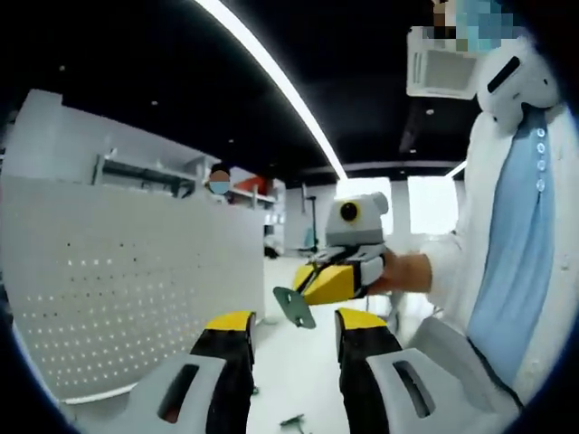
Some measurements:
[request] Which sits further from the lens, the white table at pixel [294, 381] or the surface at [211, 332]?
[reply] The white table at pixel [294, 381]
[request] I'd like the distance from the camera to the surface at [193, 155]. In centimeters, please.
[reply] 308.8 cm
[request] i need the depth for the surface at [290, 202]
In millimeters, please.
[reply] 5522 mm
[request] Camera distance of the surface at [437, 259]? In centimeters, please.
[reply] 24.5 cm
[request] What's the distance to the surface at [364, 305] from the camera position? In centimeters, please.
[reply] 69.0 cm
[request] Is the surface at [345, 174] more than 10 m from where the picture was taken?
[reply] Nope
